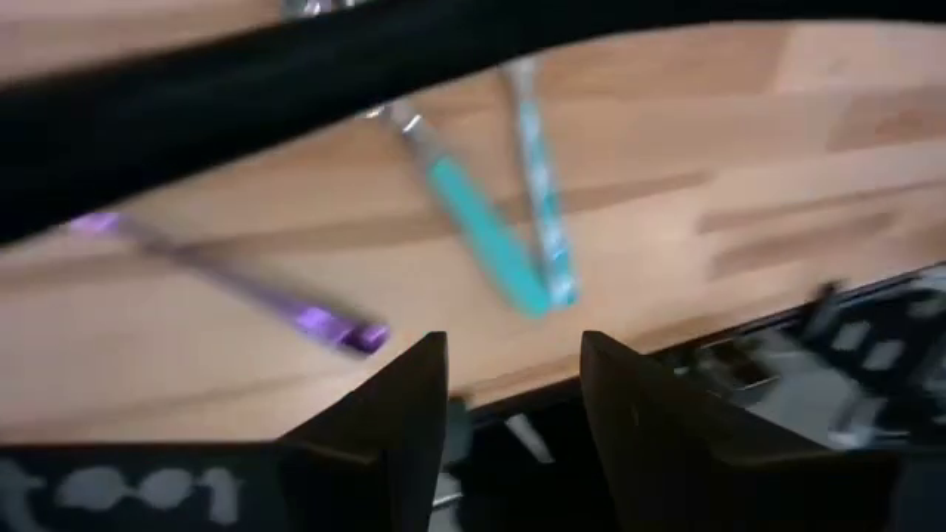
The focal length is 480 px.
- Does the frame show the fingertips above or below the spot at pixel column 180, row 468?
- above
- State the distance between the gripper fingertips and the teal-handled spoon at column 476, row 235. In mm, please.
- 124 millimetres
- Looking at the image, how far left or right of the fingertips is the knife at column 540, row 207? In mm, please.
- right: 22 millimetres
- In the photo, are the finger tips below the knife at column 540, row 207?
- yes
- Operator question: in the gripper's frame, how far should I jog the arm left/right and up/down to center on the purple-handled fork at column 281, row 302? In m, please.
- left: 0.098 metres and down: 0.032 metres
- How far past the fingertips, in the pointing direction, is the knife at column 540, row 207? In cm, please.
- 14.5 centimetres
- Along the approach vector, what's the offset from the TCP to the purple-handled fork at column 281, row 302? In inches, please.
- 4.0 inches
